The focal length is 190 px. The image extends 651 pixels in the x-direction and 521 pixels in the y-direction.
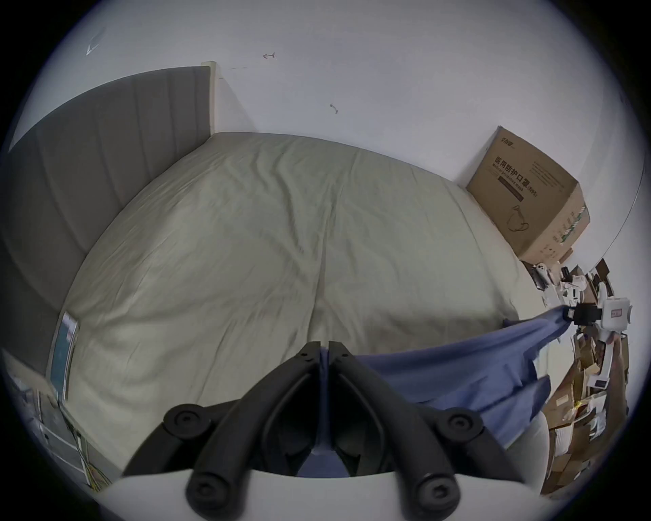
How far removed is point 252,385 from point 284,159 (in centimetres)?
60.9

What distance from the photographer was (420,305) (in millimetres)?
314

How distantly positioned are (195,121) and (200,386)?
0.878 metres

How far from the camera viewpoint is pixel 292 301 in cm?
27.1

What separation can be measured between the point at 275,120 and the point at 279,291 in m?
0.854

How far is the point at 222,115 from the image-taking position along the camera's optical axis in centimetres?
66.7

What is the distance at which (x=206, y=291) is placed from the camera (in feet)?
0.813

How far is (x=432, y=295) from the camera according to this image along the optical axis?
33.4cm

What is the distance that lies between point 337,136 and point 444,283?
2.659 ft

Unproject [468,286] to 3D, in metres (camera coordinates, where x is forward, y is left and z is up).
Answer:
(0.378, -0.343, -0.061)

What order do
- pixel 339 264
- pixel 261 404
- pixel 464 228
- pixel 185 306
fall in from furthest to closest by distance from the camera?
1. pixel 464 228
2. pixel 339 264
3. pixel 185 306
4. pixel 261 404

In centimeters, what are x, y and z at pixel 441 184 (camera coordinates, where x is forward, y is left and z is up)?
(81.9, -59.3, 39.5)

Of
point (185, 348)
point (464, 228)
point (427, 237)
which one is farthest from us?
point (464, 228)

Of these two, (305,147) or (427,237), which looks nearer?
(427,237)

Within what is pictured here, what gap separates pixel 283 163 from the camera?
1.793 feet

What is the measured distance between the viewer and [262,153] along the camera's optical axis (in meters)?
0.579

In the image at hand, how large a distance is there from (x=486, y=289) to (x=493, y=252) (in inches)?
9.96

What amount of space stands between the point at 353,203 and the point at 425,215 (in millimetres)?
243

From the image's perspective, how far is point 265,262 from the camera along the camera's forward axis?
0.303m

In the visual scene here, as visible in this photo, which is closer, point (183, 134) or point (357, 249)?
point (357, 249)

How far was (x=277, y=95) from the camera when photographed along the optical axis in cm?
63.3

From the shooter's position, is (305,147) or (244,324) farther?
(305,147)

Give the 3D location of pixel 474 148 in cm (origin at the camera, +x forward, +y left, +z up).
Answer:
(77.0, -86.7, 65.8)
